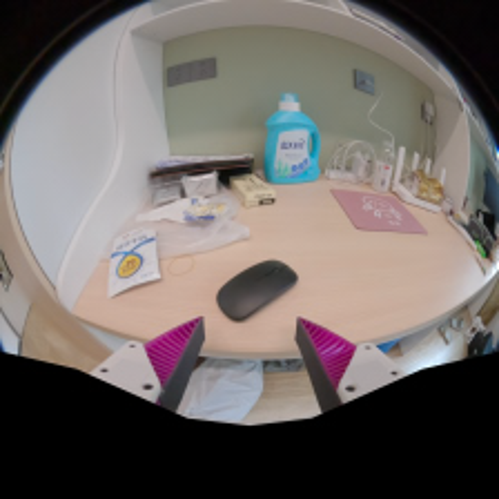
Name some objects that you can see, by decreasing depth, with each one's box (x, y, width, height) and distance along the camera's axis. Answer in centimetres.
1. white coiled cable: [325, 140, 51, 43]; 60.3 cm
2. blue detergent bottle: [265, 94, 56, 89]; 48.1 cm
3. beige small box: [229, 174, 47, 33]; 43.3 cm
4. pink mouse pad: [332, 189, 96, 45]; 41.8 cm
5. clear plastic bag: [116, 183, 134, 75]; 33.0 cm
6. white snack packet: [107, 229, 53, 70]; 28.5 cm
7. black computer mouse: [216, 261, 83, 60]; 24.0 cm

